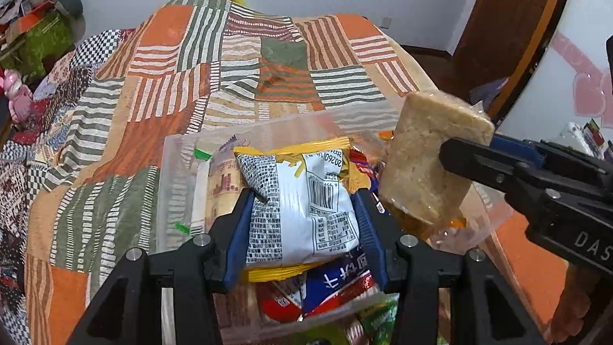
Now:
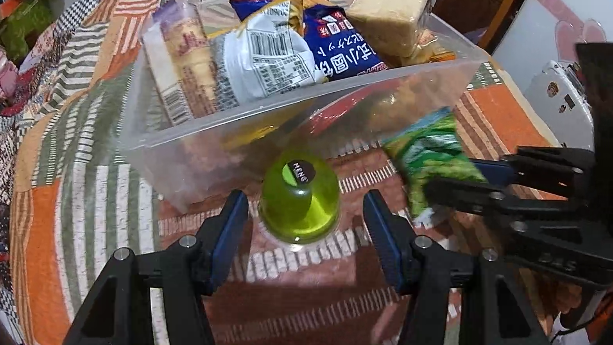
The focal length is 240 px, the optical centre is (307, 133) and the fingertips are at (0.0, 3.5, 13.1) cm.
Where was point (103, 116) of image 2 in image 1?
[122, 232]
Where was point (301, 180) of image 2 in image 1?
out of view
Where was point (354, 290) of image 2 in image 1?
out of view
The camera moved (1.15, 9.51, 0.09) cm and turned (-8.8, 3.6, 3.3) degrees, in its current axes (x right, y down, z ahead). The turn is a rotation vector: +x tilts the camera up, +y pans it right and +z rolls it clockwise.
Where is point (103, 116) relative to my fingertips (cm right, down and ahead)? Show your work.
Same point in image 1: (122, 232)
Lens distortion: too large to triangulate
Estimated depth ≈ 16.4 cm
Right of the camera ≈ -19.1 cm
Down from the camera ≈ -1.6 cm
Offset = (right, down, depth) - fingertips = (-19.1, -1.6, 16.4) - (0.0, 3.5, 13.1) = (-19.1, -5.1, 3.3) cm
Between the fingers? no
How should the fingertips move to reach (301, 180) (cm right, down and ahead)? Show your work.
Same point in image 1: out of view, so can't triangulate
Estimated depth ≈ 11.8 cm
Right of the camera = (x - centre x) · depth / focal length = (301 - 307) · 11.8 / 240 = -0.3 cm
Down from the camera = (y - centre y) · depth / focal length = (180 - 133) · 11.8 / 240 = 2.3 cm
Offset = (right, down, depth) - fingertips = (-0.3, 2.3, 11.8) - (0.0, 3.5, 13.1) = (-0.3, -1.2, -1.3) cm
Between the fingers? maybe
